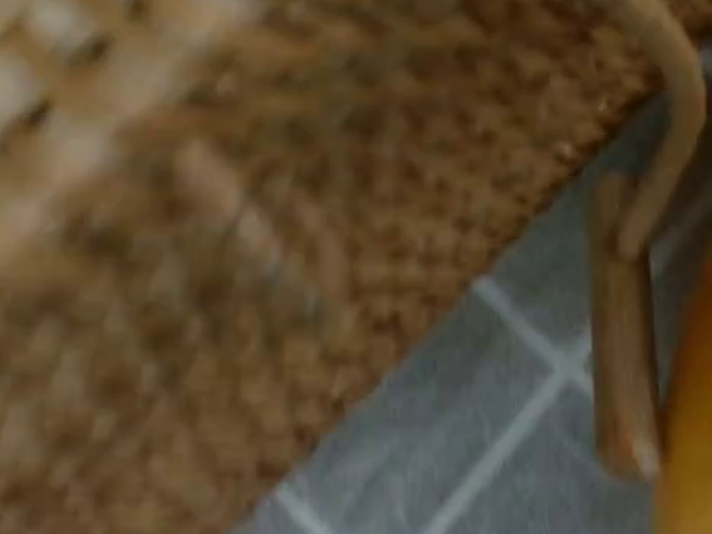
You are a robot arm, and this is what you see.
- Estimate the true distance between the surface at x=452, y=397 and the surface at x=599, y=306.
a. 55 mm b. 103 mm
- a
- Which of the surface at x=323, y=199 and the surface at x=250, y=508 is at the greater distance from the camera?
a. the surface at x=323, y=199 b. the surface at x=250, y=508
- b
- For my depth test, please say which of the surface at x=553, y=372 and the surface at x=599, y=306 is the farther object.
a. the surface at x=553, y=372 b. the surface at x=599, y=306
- a
